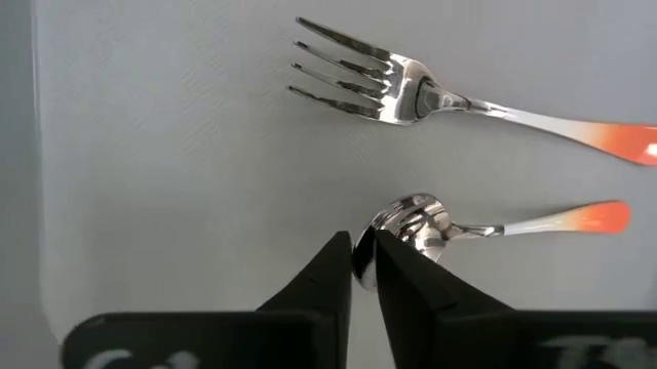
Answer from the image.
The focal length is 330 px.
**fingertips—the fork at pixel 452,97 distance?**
7.6 centimeters

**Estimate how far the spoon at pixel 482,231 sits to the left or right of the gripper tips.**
right by 6.2 centimeters

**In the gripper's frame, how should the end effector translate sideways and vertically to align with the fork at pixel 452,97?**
right by 4.0 centimeters, then up by 4.3 centimeters

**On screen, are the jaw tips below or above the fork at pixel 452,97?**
below

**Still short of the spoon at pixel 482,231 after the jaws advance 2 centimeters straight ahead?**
yes

